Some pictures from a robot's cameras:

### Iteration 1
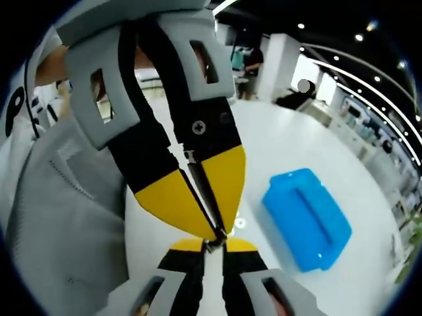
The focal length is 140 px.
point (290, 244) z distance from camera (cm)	16.5
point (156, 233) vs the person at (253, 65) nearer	point (156, 233)

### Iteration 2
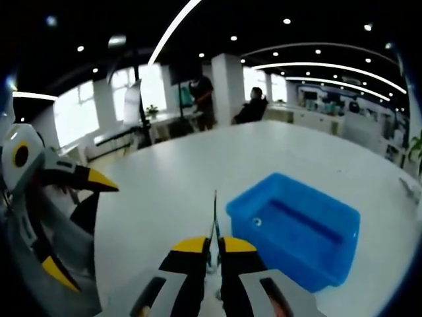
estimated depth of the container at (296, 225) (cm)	17.7
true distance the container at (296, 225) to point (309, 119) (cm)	264.1

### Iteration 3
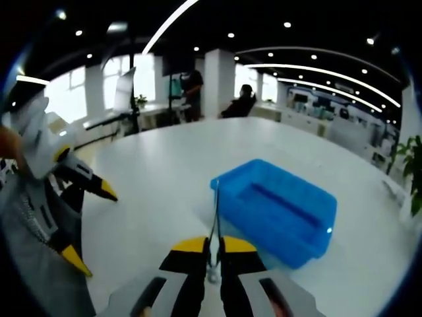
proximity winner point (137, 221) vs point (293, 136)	point (137, 221)
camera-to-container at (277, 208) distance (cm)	21.1

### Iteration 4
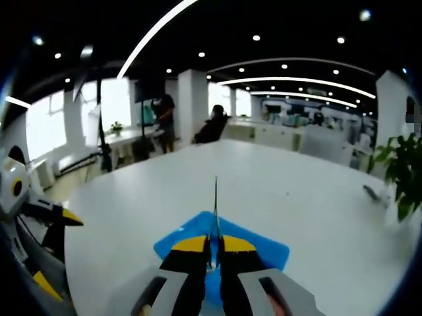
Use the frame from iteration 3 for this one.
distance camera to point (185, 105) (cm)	215.0
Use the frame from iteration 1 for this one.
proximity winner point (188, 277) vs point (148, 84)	point (188, 277)
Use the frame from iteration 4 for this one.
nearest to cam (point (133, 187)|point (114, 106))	point (133, 187)
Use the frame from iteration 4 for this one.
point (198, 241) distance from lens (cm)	8.9
